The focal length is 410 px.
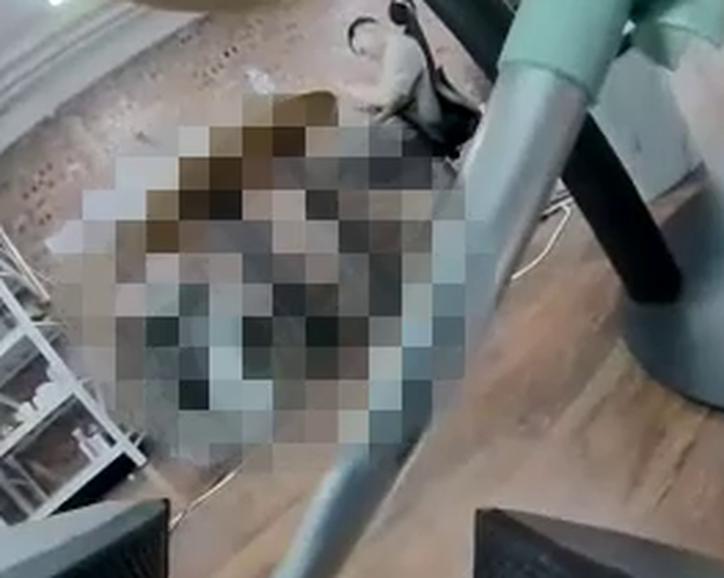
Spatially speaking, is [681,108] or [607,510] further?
[681,108]

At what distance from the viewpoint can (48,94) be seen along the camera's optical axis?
225.5 centimetres

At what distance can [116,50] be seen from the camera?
2.413m

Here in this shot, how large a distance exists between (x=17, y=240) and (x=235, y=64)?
75.50 inches

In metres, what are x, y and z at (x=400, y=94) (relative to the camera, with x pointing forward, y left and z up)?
(1.746, -0.178, 0.846)

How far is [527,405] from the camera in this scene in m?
0.487

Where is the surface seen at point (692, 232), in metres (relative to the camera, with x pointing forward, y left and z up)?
(0.510, -0.461, 0.081)

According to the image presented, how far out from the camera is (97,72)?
7.779 ft

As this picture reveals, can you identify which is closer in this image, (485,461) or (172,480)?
(485,461)

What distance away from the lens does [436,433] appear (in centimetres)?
56.6

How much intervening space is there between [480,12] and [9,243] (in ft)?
9.705

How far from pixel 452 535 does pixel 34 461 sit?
2912 mm

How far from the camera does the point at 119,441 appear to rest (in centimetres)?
185.5

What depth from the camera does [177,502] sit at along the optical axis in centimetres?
101.6

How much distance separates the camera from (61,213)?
2.289m

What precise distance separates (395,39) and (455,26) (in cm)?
157.0

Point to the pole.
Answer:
(323, 557)

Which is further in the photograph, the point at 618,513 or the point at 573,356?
the point at 573,356
